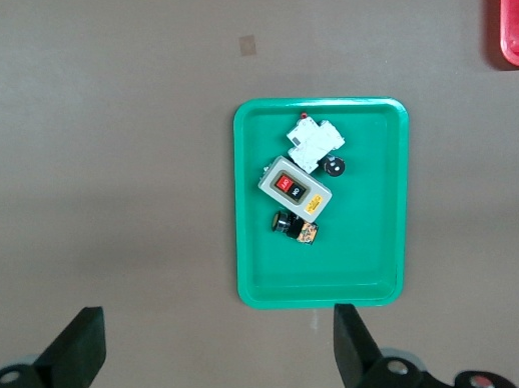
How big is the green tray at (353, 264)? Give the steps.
Actual span ≈ 32.8 cm
Edge pixels: (320, 99), (323, 306)
Apparent span = √((323 − 320)² + (306 − 99)²) = 207 px
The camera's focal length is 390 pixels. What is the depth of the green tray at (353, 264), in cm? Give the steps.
Depth = focal length × actual span ÷ apparent span = 390 × 32.8 ÷ 207 = 61.8 cm
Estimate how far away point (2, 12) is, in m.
0.58
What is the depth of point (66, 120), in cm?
60.5
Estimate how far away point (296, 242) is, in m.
0.63
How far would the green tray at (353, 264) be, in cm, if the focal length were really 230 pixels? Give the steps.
Depth = focal length × actual span ÷ apparent span = 230 × 32.8 ÷ 207 = 36.4 cm
